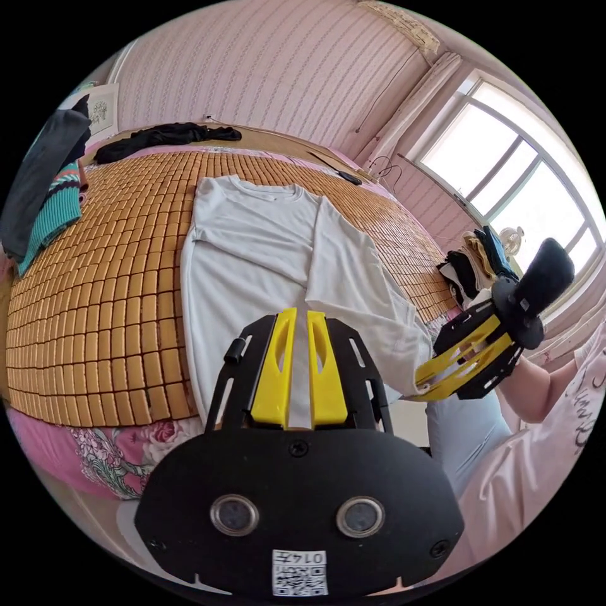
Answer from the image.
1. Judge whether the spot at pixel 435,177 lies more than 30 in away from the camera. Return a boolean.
True
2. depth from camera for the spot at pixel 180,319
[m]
0.185 m
